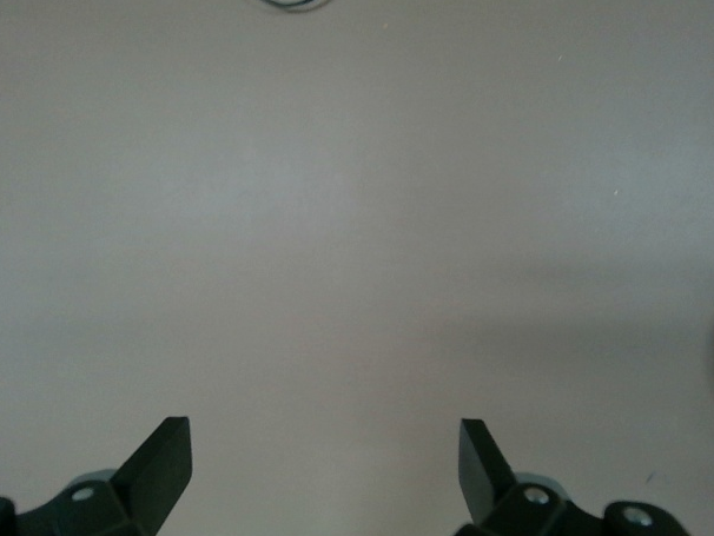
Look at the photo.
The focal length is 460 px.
I want to know how far the surface at [177, 296] is from the camera. Answer: 64.3 cm
What distance separates the surface at [601, 143] from the camera? Answer: 56.6 cm
hey which is further back, the surface at [650, 128] or the surface at [223, 384] Answer: the surface at [223, 384]
How far does the surface at [365, 22] lie from the point of view of this shot? Answer: 58.1 cm
